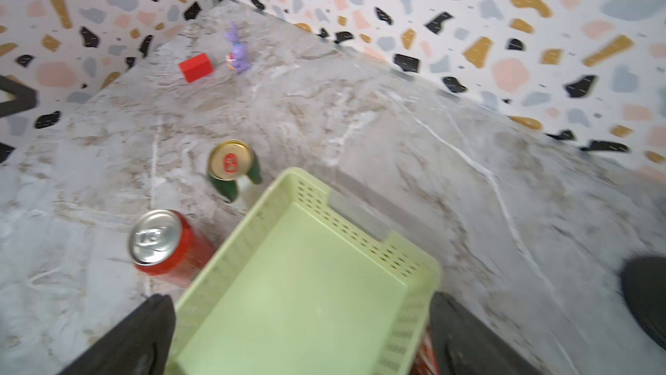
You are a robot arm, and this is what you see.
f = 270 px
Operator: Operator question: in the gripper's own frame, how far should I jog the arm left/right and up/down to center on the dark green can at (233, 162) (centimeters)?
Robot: 8.3 centimeters to the left, then 6.4 centimeters down
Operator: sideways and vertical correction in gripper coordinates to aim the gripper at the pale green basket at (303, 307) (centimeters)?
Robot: 0.1 centimeters to the right, then 22.7 centimeters down
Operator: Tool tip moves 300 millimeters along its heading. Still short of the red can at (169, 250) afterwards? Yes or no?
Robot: no
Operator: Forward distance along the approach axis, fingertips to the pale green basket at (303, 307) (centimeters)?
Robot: about 16.2 centimeters
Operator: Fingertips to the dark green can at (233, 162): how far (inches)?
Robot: about 9.6 inches
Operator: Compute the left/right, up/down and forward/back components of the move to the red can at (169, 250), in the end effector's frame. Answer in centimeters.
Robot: 13.5 centimeters to the left, then 11.6 centimeters down, then 14.0 centimeters forward
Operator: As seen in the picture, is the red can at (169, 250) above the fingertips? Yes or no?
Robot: yes
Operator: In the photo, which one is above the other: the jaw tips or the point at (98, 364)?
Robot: the jaw tips
